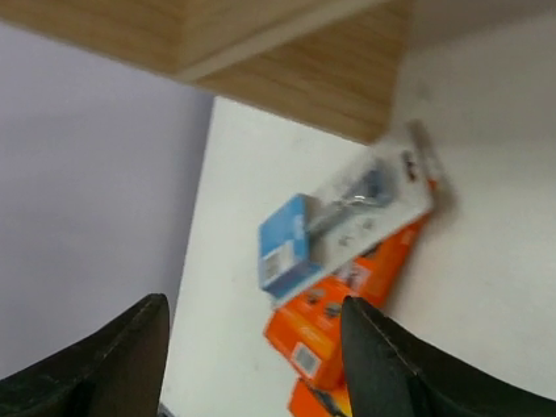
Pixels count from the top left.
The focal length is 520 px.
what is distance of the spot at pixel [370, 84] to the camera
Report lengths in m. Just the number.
0.484

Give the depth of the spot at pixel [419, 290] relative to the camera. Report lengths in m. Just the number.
0.421

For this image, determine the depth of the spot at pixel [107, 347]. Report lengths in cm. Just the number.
9.7

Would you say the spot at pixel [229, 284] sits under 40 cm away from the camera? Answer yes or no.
No.

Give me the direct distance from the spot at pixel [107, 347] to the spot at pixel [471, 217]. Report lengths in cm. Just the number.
34.7

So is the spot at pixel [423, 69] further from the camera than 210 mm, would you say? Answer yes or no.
Yes.

